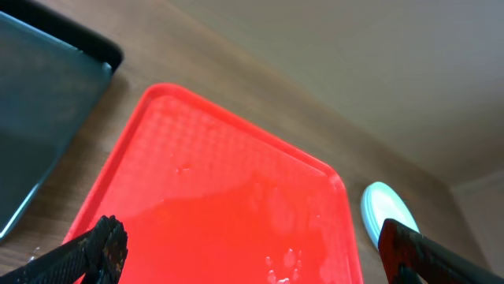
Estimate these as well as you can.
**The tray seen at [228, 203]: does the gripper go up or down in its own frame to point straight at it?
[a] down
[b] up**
[a]

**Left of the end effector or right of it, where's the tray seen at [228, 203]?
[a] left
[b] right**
[a]

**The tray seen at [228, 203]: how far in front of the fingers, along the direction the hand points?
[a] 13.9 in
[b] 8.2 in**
[b]

